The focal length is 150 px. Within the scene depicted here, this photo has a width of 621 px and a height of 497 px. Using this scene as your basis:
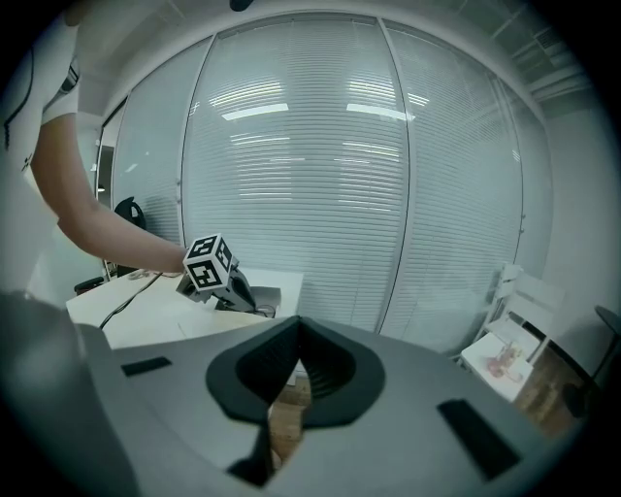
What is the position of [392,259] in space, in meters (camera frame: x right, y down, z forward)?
(0.365, 0.059, 0.596)

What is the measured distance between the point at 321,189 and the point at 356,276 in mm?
398

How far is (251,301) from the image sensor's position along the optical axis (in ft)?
1.065

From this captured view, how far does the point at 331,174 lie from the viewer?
53.8 cm

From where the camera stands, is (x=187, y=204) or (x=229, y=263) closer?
(x=229, y=263)

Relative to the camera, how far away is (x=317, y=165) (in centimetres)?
53.4

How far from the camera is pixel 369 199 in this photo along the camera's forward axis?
54.7 cm

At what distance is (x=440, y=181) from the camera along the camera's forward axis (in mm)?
484

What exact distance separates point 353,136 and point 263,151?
374 mm

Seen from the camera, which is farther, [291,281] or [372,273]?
[372,273]

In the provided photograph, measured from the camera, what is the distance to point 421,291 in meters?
0.603

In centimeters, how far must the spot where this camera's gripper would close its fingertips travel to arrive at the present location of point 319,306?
62.0

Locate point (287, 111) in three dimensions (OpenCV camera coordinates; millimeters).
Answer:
(-93, -571, 485)

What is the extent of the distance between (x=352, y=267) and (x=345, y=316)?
0.269 metres

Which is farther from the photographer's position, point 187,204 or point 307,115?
point 187,204

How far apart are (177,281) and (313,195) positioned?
2.119 feet

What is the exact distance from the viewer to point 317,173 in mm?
542

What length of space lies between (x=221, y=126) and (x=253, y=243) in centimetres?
58.7

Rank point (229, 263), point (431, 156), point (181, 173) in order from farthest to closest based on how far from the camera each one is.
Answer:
point (181, 173) > point (431, 156) > point (229, 263)

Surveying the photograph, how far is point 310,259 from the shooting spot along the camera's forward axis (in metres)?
0.627

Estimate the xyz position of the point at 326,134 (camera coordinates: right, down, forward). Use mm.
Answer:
(67, -447, 500)

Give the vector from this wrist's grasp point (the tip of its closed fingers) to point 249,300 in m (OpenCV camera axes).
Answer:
(-0.135, 0.076, 0.217)

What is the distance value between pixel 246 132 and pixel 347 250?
0.682m

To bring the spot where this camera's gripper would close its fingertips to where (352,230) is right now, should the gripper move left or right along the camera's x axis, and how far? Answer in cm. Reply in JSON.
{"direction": "right", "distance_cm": 18.2}

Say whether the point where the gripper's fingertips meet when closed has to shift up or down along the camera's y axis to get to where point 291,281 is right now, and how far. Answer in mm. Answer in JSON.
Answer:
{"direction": "down", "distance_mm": 80}

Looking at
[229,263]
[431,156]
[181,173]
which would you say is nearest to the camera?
[229,263]

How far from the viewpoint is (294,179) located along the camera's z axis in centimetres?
55.4
